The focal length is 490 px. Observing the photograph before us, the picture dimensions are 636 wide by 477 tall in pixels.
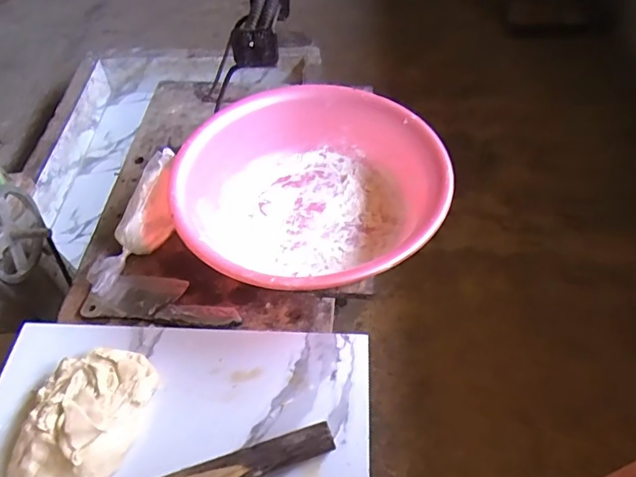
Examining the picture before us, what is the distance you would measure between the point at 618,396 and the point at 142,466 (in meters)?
1.48

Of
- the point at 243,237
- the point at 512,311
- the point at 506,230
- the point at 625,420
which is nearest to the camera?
the point at 243,237

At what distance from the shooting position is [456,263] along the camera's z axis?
5.796ft

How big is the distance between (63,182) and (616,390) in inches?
84.89

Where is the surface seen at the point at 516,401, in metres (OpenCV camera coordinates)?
(0.605, 0.495, 1.497)

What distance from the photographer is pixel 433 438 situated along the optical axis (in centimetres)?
139.7

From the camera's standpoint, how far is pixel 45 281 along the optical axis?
1.18 m

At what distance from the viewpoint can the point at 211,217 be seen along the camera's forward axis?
0.79m

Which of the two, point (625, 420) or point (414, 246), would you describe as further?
point (625, 420)

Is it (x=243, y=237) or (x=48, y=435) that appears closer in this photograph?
(x=48, y=435)

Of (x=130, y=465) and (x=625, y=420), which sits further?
(x=625, y=420)

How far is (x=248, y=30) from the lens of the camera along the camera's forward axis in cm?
75.2

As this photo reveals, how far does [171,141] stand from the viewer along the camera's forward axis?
3.262ft

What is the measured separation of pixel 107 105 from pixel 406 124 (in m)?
2.02

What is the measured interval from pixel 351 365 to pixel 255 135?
0.47m

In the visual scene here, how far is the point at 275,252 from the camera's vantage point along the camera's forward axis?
79.2 centimetres

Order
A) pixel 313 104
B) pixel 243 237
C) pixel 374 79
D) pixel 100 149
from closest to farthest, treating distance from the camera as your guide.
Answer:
pixel 243 237, pixel 313 104, pixel 100 149, pixel 374 79

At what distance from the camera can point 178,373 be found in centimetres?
65.3

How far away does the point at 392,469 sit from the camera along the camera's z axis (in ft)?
4.48

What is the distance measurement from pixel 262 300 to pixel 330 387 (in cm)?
17.5

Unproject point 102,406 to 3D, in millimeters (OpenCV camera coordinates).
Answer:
(-261, 204, 597)

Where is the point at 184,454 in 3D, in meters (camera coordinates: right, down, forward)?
(-0.164, 0.265, 0.604)

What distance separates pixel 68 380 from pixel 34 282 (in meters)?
0.62
